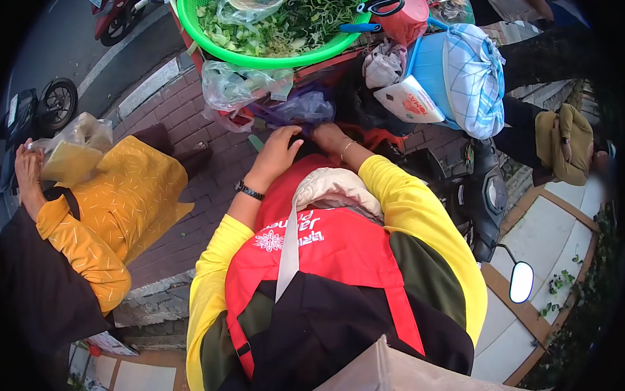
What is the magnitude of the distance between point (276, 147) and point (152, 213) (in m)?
0.45

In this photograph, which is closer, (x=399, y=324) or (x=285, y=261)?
(x=399, y=324)

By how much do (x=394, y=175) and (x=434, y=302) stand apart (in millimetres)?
298

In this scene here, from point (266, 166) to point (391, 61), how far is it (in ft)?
1.22

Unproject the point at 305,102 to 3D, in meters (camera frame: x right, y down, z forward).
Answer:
(-0.020, -0.278, 0.587)

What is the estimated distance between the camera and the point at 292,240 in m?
0.28

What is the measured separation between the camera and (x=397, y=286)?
18.9 centimetres

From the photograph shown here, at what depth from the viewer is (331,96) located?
0.59 m

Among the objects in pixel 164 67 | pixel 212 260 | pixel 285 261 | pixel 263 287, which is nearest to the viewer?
pixel 263 287

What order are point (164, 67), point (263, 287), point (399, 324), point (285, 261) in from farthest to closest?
1. point (164, 67)
2. point (285, 261)
3. point (263, 287)
4. point (399, 324)

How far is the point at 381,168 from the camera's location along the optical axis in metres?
0.44

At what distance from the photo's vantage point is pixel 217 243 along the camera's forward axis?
1.212 ft

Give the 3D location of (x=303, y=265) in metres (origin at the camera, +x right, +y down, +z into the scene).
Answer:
(-0.012, 0.087, 0.248)

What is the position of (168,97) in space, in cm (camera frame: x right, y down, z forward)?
(-92.3, -62.2, 99.3)

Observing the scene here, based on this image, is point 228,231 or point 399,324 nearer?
point 399,324

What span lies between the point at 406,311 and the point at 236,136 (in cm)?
131.2

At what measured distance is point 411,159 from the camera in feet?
3.15

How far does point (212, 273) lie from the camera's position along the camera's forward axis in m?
0.33

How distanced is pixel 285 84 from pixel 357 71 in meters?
0.21

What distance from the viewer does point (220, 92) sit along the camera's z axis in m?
0.30

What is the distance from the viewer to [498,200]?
1.526 feet

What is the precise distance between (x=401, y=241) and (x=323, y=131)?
38.8 cm
